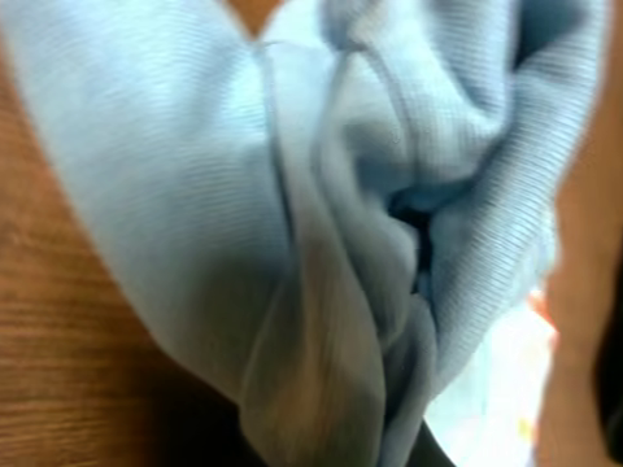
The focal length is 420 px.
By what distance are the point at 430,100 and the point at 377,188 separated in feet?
0.098

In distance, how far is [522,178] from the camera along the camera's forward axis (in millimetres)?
120

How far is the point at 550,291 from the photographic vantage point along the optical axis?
0.312 meters

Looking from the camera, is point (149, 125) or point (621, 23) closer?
point (149, 125)

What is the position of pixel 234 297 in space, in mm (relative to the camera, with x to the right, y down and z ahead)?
(-21, 18, 118)

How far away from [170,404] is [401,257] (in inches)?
3.20

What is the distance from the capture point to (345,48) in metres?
0.127

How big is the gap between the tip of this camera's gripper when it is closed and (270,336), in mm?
24

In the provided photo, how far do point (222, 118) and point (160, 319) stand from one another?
5.9 centimetres

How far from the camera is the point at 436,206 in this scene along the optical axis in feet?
0.420

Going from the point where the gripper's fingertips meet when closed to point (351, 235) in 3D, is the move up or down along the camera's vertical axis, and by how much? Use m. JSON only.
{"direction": "up", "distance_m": 0.033}

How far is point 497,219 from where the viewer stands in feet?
0.391

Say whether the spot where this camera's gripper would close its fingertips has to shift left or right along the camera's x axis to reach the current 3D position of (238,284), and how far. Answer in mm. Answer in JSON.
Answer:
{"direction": "left", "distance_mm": 27}

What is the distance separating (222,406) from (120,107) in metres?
0.095

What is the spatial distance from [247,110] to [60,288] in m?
0.068

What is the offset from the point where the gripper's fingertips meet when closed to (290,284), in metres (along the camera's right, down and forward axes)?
(-0.013, -0.020, 0.018)

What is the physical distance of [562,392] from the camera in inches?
13.00

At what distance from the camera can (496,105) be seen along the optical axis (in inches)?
4.78

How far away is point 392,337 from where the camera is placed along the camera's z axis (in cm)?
10.7

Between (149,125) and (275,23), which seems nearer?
(149,125)

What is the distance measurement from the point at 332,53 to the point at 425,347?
0.092 m

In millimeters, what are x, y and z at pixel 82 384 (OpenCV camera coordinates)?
(-59, 39, 114)

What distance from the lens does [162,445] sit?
0.128 m

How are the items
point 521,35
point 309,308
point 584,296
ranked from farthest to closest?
point 584,296 → point 521,35 → point 309,308

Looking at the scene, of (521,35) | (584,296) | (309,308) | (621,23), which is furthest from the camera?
(621,23)

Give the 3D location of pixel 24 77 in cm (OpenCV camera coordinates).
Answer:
(-6.8, -3.7, 10.5)

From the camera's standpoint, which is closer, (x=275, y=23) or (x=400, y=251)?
(x=400, y=251)
